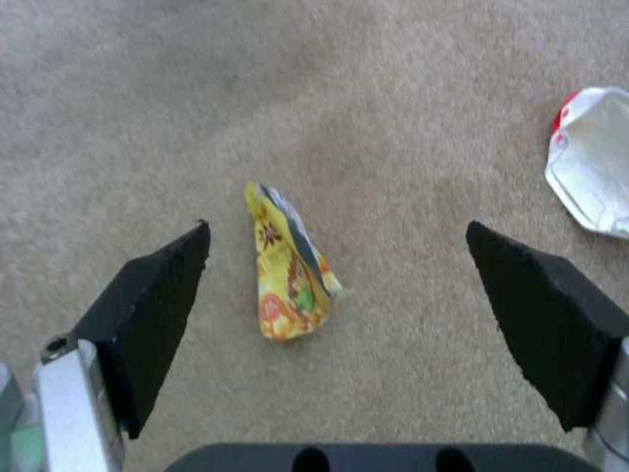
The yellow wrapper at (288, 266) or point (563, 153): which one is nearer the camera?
The nearer one is the yellow wrapper at (288, 266).

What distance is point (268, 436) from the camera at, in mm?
I'd say 218 mm.

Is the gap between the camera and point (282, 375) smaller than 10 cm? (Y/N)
N.

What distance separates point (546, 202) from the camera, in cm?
Roughly 29.4 cm from the viewpoint.

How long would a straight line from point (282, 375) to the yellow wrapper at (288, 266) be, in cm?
roughly 6.2 cm

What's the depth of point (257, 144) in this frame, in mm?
The camera is 306 mm from point (257, 144).

